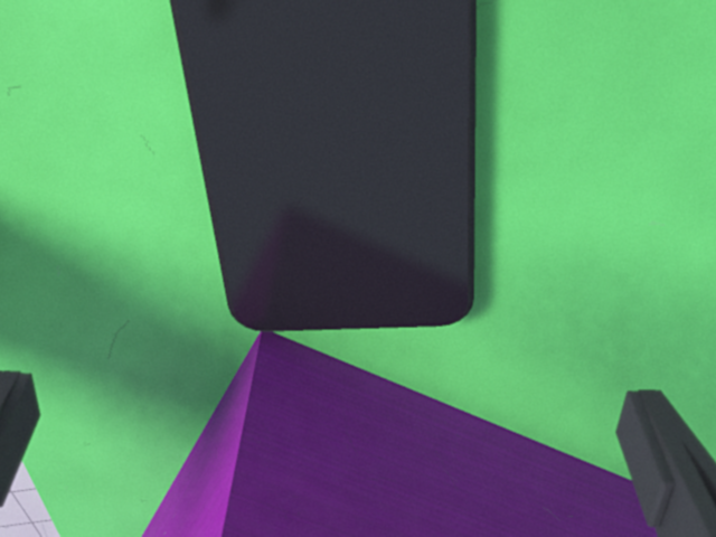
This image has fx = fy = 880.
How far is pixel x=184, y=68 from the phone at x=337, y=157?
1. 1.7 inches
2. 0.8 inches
1
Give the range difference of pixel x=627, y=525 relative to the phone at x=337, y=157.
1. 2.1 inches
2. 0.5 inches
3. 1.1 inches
1
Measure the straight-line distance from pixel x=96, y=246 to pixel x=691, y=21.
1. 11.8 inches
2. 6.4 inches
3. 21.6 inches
2
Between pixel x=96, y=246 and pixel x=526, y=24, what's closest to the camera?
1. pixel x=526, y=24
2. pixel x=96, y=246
1
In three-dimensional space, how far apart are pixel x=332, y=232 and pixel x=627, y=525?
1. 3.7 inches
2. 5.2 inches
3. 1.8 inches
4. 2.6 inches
2
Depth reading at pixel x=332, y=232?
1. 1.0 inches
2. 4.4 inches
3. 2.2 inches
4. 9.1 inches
4
